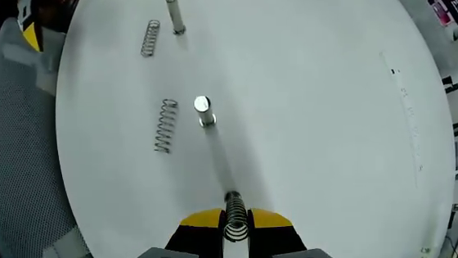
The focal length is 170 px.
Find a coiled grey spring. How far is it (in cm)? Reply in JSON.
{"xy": [169, 105], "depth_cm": 16.9}
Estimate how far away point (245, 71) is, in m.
0.180
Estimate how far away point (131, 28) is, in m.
0.181
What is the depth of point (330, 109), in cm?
18.1
